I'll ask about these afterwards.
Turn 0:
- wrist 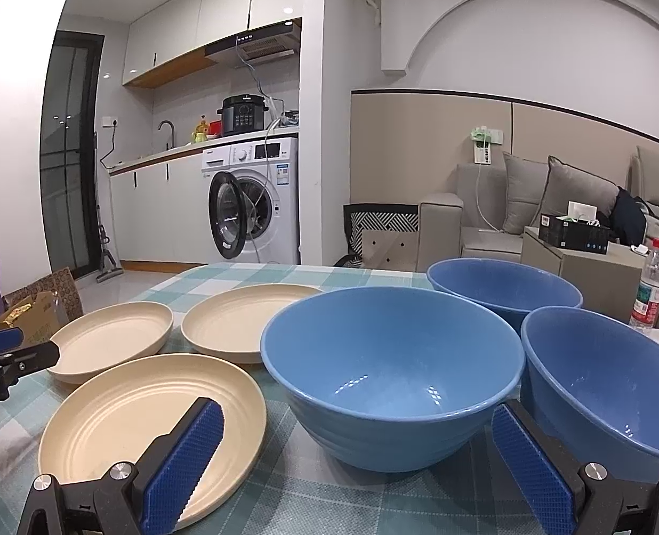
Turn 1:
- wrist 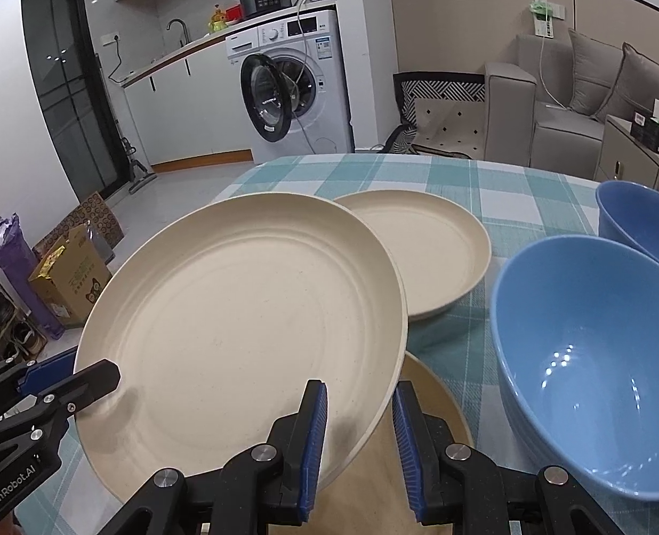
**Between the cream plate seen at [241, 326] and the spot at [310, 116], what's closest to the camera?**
cream plate seen at [241, 326]

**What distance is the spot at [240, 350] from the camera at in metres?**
0.16

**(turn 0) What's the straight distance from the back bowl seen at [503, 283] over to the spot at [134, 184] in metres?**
2.62

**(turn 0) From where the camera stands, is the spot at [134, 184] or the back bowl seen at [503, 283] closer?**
back bowl seen at [503, 283]

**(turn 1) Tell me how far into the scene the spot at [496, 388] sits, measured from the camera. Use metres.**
0.19

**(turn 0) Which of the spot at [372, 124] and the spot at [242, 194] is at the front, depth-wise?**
spot at [242, 194]

